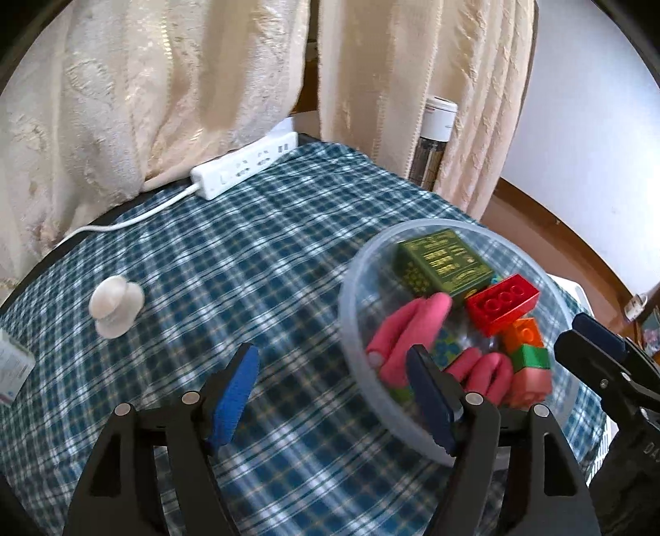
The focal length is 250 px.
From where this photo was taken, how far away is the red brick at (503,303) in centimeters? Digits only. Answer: 16.6
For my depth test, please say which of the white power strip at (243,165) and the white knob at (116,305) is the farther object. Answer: white power strip
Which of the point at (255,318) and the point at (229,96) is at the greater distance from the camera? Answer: point at (229,96)
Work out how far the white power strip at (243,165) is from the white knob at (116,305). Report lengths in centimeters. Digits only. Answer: 24.7
